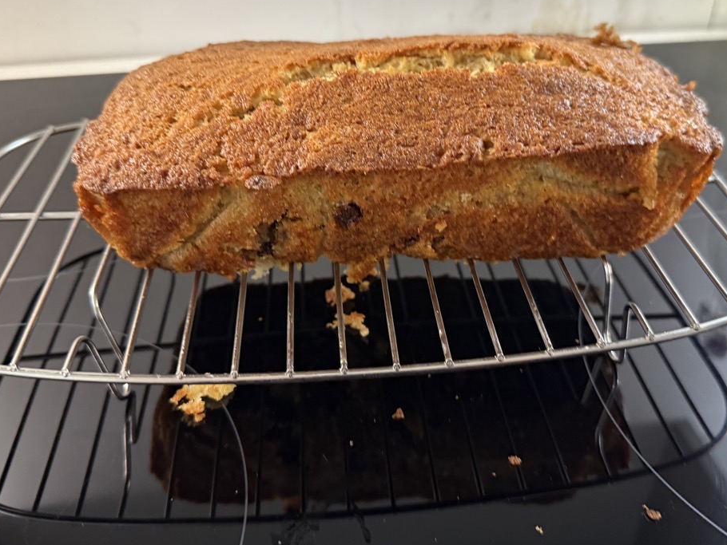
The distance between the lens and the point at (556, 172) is 30.3 cm.
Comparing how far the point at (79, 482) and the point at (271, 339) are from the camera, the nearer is the point at (79, 482).
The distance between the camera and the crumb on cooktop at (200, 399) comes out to 30.7 cm.
